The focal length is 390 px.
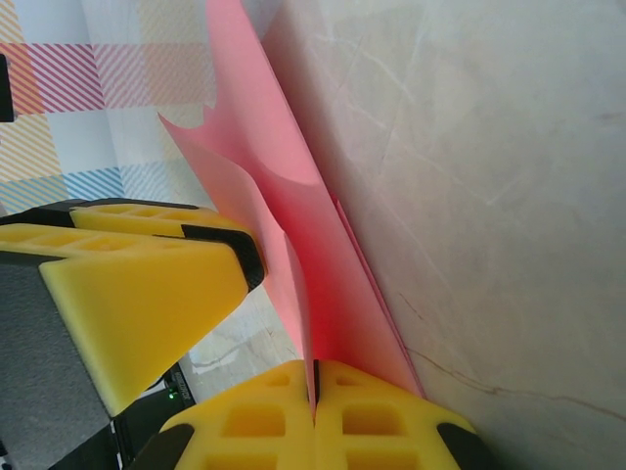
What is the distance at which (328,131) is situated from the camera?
0.08 m

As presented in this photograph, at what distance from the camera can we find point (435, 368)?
0.223 feet

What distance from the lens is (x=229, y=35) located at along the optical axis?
93 mm

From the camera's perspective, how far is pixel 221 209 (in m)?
0.13

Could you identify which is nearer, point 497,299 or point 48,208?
point 497,299

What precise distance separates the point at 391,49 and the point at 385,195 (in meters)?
0.02

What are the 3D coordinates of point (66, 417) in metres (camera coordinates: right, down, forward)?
(-0.052, 0.039, 0.082)

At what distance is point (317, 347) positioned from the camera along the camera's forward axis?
0.333 feet

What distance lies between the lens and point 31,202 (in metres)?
0.55

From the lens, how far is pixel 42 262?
2.92 inches

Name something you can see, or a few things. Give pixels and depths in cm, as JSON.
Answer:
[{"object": "paper", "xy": [313, 246], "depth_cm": 9.1}]

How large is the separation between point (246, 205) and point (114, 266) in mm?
41

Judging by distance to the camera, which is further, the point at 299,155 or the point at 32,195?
the point at 32,195

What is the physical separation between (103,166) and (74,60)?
0.477 ft

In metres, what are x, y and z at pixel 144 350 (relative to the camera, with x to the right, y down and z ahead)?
(-0.035, 0.024, 0.082)

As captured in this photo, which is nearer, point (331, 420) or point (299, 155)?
point (331, 420)

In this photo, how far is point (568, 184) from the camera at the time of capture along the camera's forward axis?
0.04 meters

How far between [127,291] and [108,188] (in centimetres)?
57.7
